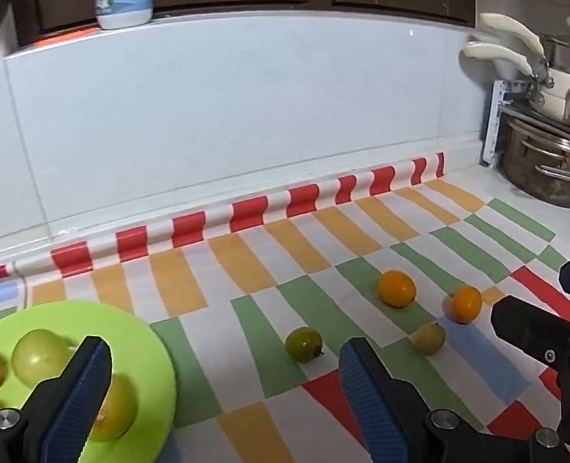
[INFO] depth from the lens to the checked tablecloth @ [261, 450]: 229 millimeters.
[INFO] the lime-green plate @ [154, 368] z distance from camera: 264 millimeters.
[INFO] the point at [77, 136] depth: 339 millimeters.
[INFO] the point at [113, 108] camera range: 345 millimeters.
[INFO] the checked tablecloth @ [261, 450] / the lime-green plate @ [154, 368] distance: 101 millimeters.
